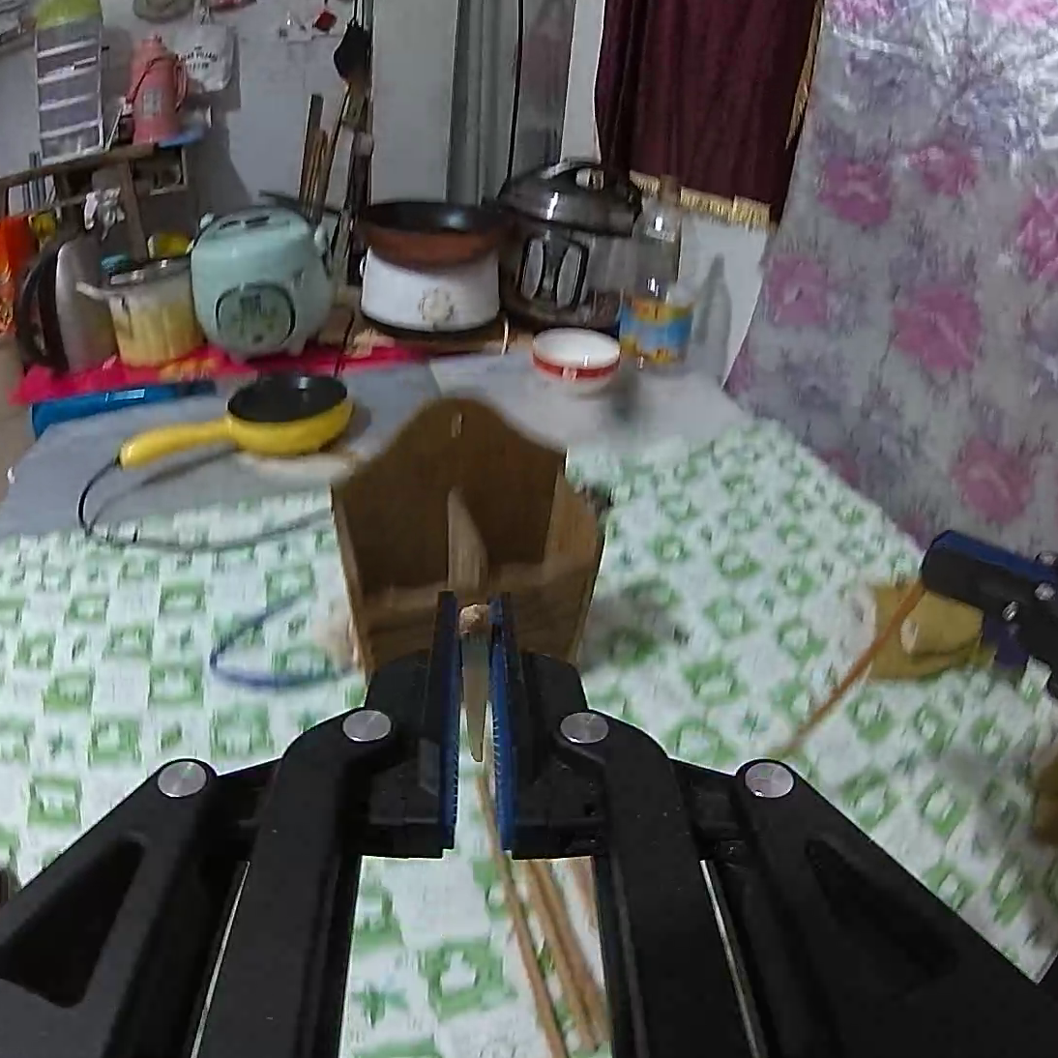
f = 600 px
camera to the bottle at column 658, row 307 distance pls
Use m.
0.795
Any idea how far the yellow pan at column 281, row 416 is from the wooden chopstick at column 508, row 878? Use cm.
52.5
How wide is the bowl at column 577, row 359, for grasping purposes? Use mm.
116
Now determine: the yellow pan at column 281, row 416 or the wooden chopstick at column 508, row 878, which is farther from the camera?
yellow pan
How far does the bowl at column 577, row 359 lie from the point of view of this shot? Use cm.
77.1
